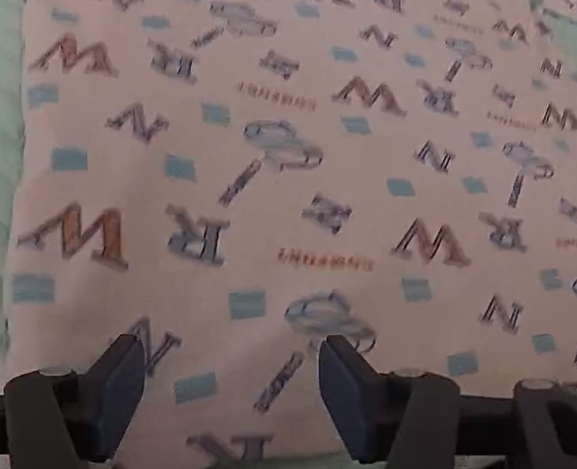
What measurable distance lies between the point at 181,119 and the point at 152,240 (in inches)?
2.26

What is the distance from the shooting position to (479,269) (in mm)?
241

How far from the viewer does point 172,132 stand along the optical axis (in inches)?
8.75

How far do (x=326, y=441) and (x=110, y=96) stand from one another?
15.2 centimetres

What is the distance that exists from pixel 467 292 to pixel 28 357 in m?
0.167

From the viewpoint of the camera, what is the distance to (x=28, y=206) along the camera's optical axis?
0.607 feet

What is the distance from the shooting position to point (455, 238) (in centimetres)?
24.5

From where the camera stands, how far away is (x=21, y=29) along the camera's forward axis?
0.230 meters

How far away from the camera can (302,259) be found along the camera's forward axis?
21.2 cm

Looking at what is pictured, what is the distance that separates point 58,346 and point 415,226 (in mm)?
148

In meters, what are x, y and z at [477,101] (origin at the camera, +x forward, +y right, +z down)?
(0.307, 0.106, -0.072)

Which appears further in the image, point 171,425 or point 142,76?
point 142,76

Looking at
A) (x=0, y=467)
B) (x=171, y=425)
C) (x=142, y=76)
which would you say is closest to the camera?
(x=0, y=467)

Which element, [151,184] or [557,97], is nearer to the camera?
[151,184]

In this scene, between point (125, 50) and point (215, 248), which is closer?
point (215, 248)

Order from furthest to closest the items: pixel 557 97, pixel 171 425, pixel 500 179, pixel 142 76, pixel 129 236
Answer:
1. pixel 557 97
2. pixel 500 179
3. pixel 142 76
4. pixel 129 236
5. pixel 171 425

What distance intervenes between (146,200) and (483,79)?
0.218 meters

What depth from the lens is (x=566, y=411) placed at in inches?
3.49

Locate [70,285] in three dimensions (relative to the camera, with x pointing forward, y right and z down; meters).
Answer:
(0.176, -0.068, 0.017)

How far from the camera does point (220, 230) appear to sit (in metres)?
0.207

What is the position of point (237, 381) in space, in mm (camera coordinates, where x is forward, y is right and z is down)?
(180, -16, 46)

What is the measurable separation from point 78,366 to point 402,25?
259 millimetres

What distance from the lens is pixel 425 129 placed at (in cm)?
27.7
